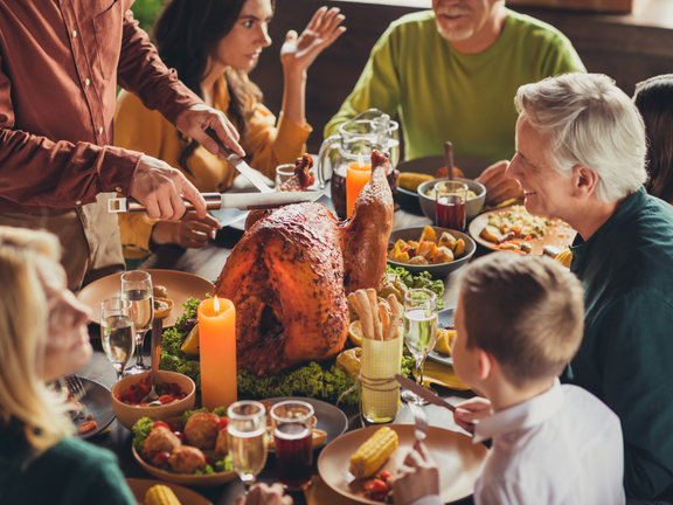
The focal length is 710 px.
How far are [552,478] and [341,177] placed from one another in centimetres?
159

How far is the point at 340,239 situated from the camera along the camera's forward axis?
6.73ft

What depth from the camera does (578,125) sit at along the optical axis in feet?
5.48

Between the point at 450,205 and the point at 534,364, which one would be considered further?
the point at 450,205

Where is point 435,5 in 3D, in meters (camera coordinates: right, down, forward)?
(0.48, -1.21, 3.48)

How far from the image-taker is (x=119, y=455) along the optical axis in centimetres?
151

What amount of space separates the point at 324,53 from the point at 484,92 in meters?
1.69

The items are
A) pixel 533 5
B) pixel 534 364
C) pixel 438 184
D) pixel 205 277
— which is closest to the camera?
pixel 534 364

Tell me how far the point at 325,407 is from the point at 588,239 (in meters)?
0.79

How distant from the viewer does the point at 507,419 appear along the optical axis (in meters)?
1.28

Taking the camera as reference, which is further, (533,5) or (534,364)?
(533,5)

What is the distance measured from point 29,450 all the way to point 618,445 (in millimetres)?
1088

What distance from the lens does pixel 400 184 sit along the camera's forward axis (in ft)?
9.91

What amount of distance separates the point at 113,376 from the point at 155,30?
6.45 ft

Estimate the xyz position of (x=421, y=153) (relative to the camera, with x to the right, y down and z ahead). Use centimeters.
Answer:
(48, -56, 404)

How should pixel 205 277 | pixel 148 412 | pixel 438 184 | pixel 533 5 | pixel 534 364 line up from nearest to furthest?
1. pixel 534 364
2. pixel 148 412
3. pixel 205 277
4. pixel 438 184
5. pixel 533 5

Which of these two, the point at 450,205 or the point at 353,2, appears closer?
the point at 450,205

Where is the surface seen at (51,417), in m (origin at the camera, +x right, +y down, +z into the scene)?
(-0.45, 0.26, 1.13)

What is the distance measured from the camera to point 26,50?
78.6 inches

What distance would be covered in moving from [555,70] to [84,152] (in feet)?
8.13

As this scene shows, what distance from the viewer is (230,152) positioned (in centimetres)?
251

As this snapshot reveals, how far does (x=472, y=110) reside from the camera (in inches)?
152

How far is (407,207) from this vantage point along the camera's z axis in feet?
9.53
